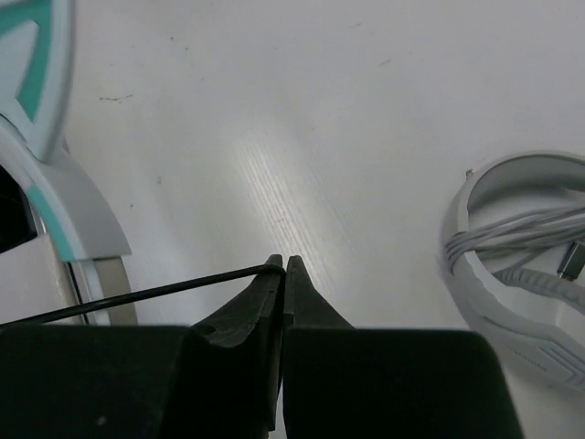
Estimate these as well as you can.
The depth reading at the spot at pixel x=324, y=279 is 14.1 in.
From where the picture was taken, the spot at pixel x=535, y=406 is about 12.7 in away.
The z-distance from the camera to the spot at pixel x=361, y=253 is 14.3 in.
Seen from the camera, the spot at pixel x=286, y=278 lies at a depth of 4.5 in.
